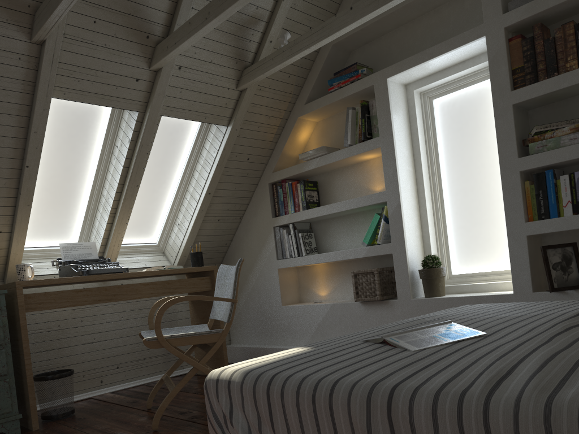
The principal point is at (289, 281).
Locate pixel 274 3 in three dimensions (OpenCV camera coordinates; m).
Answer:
(-0.09, -1.61, 2.87)

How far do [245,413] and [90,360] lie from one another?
2.63 metres

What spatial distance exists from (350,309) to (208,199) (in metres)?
1.29

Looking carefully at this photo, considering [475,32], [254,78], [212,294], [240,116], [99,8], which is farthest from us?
[212,294]

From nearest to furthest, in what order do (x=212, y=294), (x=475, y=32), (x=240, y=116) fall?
1. (x=475, y=32)
2. (x=240, y=116)
3. (x=212, y=294)

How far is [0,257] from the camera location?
9.76 feet

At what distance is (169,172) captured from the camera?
3.60 meters

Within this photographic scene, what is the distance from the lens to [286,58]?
9.17ft

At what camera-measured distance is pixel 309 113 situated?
3442mm

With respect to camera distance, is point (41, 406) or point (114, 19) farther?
point (41, 406)

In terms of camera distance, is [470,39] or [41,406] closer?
[470,39]

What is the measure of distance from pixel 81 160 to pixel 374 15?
76.6 inches

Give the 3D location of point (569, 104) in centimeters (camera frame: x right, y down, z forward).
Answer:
(139, -88, 247)

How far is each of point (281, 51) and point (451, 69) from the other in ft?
3.24

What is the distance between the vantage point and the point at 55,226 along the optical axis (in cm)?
336

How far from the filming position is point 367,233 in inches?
126

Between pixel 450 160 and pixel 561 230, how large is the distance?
952 mm

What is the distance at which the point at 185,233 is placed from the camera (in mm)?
3761

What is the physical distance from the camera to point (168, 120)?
10.8 ft

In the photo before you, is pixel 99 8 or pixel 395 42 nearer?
pixel 99 8

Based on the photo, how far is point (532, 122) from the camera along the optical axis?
2.59 meters

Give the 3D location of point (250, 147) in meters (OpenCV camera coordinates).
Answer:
(-0.28, -0.95, 3.54)

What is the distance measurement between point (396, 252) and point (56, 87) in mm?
2053
